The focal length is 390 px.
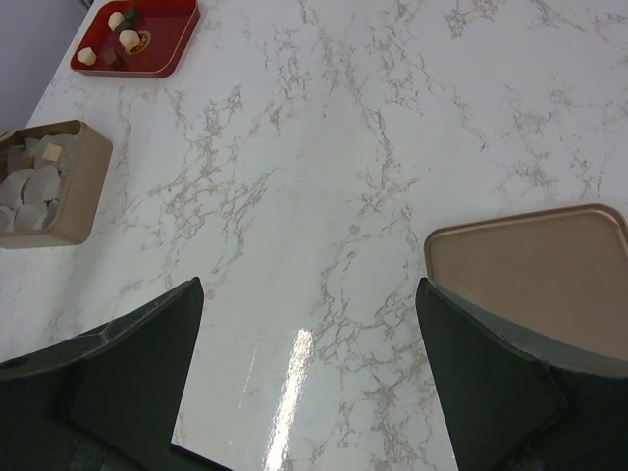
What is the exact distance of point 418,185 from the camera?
44.2 cm

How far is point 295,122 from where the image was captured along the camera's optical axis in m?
0.525

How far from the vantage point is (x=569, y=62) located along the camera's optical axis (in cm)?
44.0

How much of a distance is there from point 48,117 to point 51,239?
0.296 m

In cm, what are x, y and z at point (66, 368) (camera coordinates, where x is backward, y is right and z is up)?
(-7.0, -4.6, -2.4)

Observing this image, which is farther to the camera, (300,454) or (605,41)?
(605,41)

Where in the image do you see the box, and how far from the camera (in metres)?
[82, 185], 0.558 metres

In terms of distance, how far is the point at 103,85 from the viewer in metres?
0.680

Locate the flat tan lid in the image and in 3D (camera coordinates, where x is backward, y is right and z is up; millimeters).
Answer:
(530, 264), at (-377, 216, -28)

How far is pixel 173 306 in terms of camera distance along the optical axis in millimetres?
120

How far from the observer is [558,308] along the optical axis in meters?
0.357

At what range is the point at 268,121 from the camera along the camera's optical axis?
540 mm

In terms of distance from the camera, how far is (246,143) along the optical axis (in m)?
0.537

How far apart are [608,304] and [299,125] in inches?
15.74

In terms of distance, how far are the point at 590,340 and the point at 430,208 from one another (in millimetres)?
193

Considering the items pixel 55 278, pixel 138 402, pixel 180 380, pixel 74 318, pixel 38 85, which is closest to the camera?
pixel 138 402

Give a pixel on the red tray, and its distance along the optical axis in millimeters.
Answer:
(137, 37), 677 millimeters

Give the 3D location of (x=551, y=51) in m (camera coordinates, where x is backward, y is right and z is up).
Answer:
(-0.451, 0.285, 0.220)

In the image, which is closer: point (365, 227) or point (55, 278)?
point (365, 227)

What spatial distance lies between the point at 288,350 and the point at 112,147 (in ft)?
1.465
